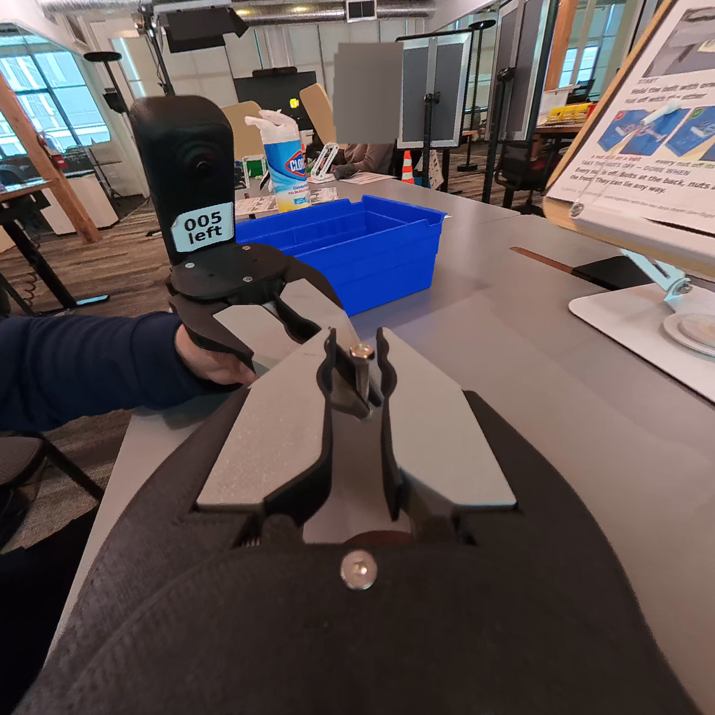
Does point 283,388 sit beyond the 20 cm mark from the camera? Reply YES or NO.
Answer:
NO.
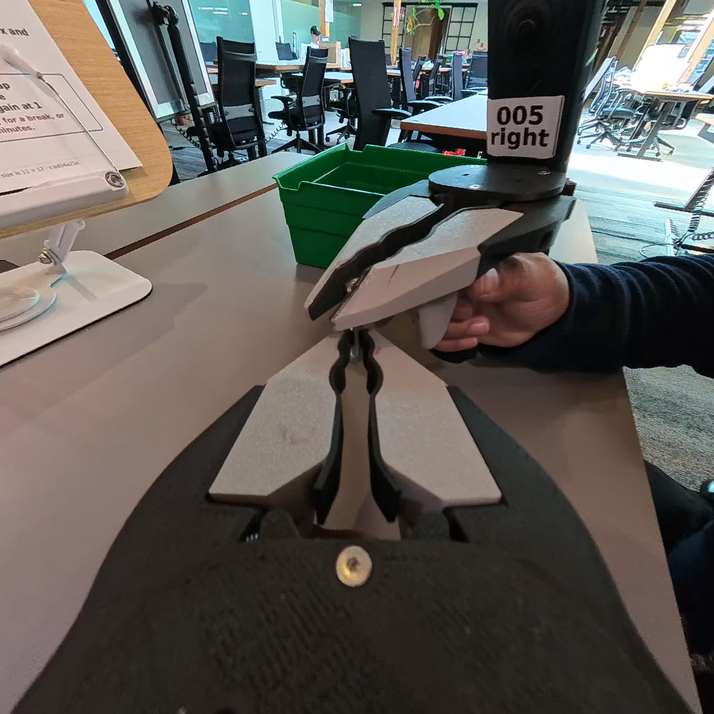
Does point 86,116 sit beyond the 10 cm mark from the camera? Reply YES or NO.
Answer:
YES.
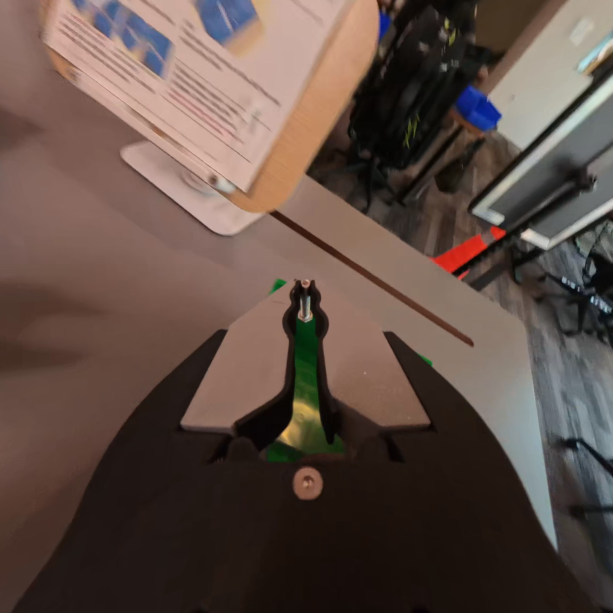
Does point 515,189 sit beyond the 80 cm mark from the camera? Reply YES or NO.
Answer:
NO.
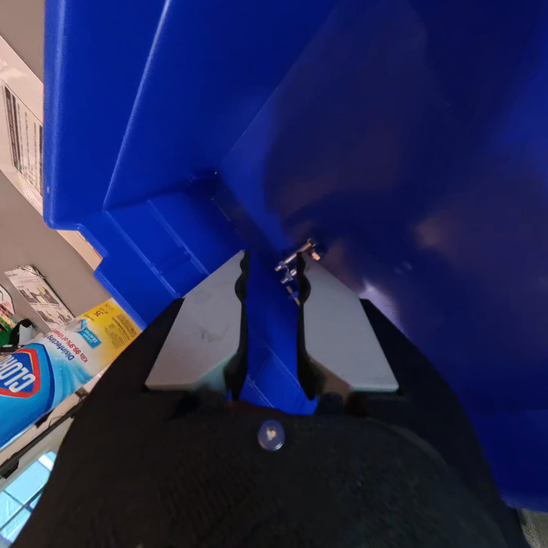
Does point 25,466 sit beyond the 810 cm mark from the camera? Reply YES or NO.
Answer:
NO.
